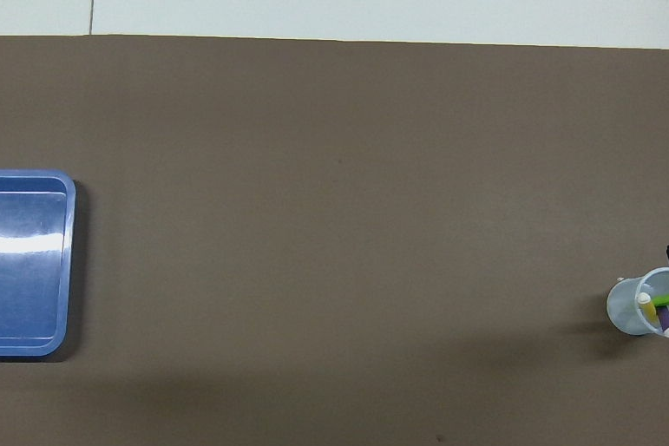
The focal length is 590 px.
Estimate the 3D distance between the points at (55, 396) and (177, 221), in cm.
30.3
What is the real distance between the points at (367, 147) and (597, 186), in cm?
35.5
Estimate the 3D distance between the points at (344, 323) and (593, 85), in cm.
53.9
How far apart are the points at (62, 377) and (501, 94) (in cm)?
78.2
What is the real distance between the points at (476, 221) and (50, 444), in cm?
69.2
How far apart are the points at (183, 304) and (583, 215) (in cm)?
61.3
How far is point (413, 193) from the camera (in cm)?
90.1
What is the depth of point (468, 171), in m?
0.91
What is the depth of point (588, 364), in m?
0.86
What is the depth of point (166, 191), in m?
0.90
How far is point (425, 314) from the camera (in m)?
0.88
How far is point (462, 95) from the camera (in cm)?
92.9
